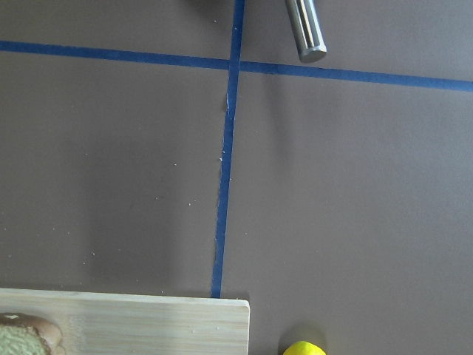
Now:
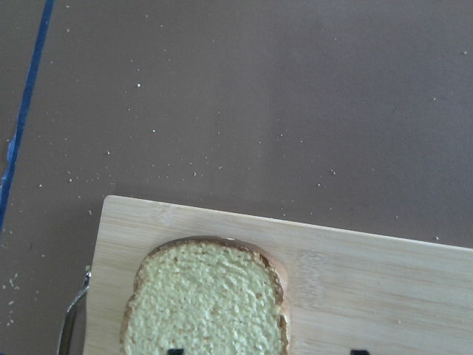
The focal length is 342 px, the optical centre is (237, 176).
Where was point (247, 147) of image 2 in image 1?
[29, 240]
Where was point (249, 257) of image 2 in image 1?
[24, 331]
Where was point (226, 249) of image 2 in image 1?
[8, 327]
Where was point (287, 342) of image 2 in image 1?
out of view
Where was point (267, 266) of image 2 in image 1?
[38, 335]
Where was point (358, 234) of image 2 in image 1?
[106, 299]
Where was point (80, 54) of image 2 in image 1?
out of view
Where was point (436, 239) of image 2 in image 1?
[161, 292]
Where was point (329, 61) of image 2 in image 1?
[82, 172]
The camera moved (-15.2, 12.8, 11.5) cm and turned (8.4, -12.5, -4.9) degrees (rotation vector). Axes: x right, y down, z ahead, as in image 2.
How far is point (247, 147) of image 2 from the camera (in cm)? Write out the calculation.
In image 1: (29, 240)
Lens distortion: small
Corrected for the turn = (29, 240) rotated by (-8.4, 12.5, 4.9) degrees = (109, 270)
Disparity in x = 109 - 247 = -138 px
Pixels from centre = 109 - 237 = -128 px
Depth = (focal length × move right - pixels from centre × move ahead) / disparity = (342 × (-15.2) - (-128) × 11.5) / (-138) = (-5198.4 - (-1472)) / (-138) = -3726.4 / (-138) = 27.0 cm
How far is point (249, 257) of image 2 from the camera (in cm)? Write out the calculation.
In image 1: (24, 331)
Lens distortion: small
Corrected for the turn = (24, 331) rotated by (-8.4, 12.5, 4.9) degrees = (92, 359)
Disparity in x = 92 - 249 = -157 px
Pixels from centre = 92 - 237 = -145 px
Depth = (focal length × move right - pixels from centre × move ahead) / disparity = (342 × (-15.2) - (-145) × 11.5) / (-157) = (-5198.4 - (-1667.5)) / (-157) = -3530.9 / (-157) = 22.5 cm
